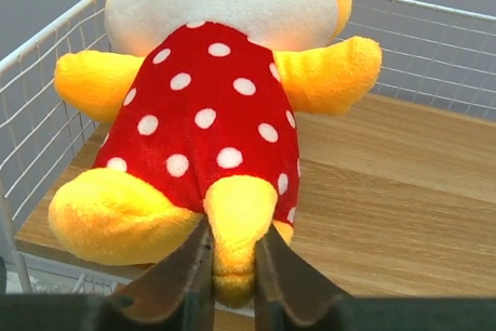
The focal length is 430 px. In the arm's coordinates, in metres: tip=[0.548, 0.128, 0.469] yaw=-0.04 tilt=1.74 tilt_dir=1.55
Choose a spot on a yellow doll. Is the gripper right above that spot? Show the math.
Yellow doll: pixel (230, 1)
Spot straight below the gripper: (235, 223)
Offset right in the picture: about -0.009 m
Offset up in the picture: about 0.072 m
Picture right, in the arm's axes = (cos(yaw), sin(yaw)) = (cos(-0.04), sin(-0.04)) = (0.999, -0.040)
Picture up, in the arm's axes = (-sin(yaw), cos(yaw)) = (0.040, 0.999)
Move = offset right * picture right + offset up * picture up = -0.009 * (0.999, -0.040) + 0.072 * (0.040, 0.999) = (-0.006, 0.072) m
Goal = tip + move = (0.548, 0.128) + (-0.006, 0.072) = (0.542, 0.200) m
Length of the move = sqrt((-0.006)^2 + 0.072^2) = 0.072 m
Lined up (within 0.02 m)? 0.072 >= 0.02, so no
